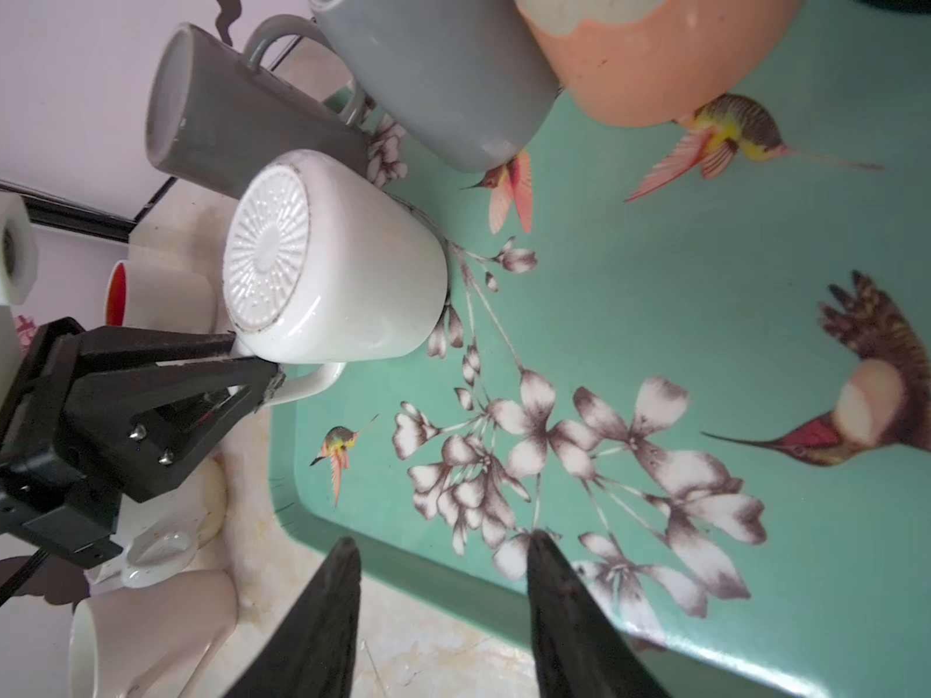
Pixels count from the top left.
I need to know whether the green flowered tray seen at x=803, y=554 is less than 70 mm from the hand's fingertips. No.
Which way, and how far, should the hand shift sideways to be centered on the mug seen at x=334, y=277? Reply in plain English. For the mug seen at x=334, y=277: 47 mm left.
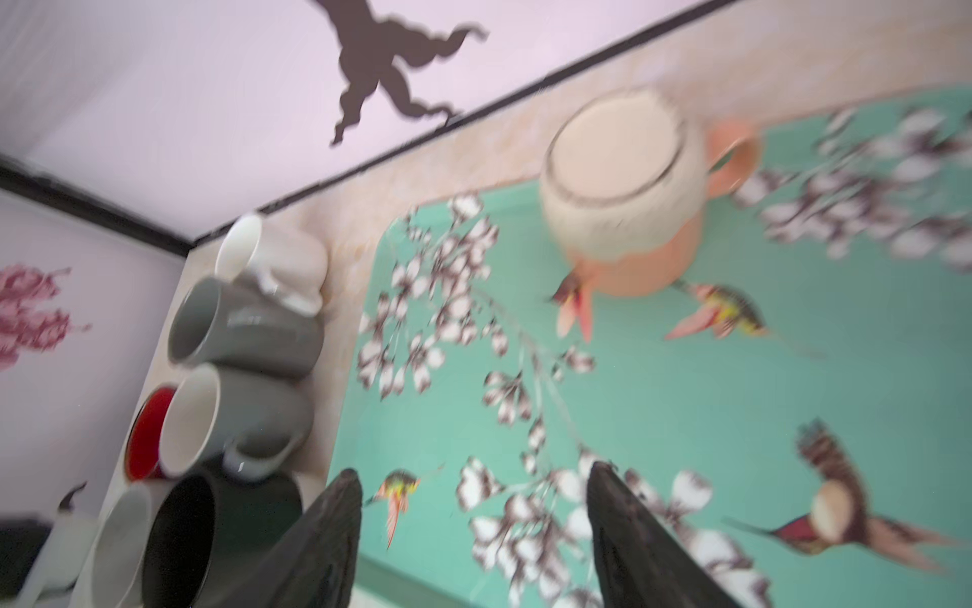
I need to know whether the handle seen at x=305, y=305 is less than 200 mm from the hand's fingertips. No.
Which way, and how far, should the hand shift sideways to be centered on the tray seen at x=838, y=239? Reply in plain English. For the tray: 213 mm right.
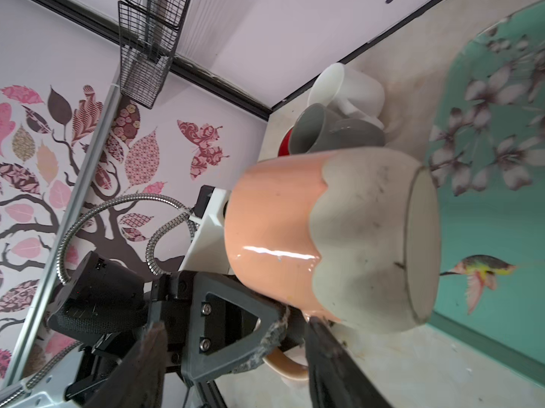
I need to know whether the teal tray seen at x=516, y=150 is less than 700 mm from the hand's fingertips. Yes.
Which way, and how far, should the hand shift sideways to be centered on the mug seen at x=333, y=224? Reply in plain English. For the mug seen at x=333, y=224: 40 mm right.
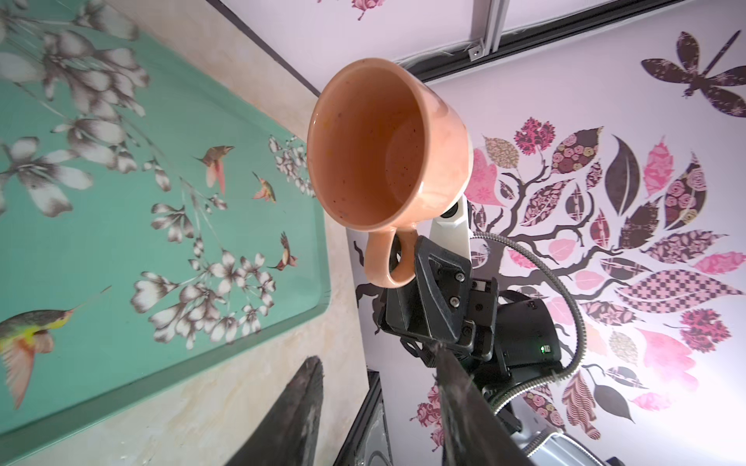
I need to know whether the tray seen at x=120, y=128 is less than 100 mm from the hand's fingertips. No.
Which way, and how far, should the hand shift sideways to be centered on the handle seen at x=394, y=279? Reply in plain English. For the handle: 12 mm right.
